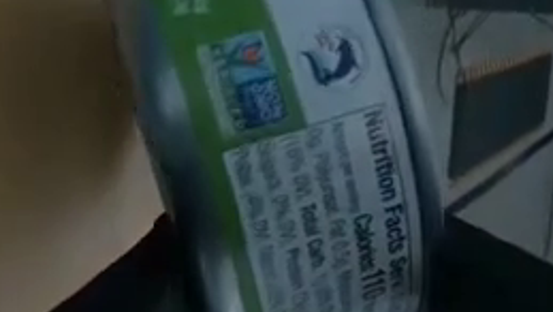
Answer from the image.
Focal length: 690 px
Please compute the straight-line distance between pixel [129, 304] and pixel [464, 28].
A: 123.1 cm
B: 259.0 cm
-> B
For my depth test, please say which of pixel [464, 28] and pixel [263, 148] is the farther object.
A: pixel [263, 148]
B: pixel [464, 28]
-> B
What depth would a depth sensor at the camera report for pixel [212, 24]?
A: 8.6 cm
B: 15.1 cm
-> A
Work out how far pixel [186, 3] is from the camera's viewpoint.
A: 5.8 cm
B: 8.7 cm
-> B
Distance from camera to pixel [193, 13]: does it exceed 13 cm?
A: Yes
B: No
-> B
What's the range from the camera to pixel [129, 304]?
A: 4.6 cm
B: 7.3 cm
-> B
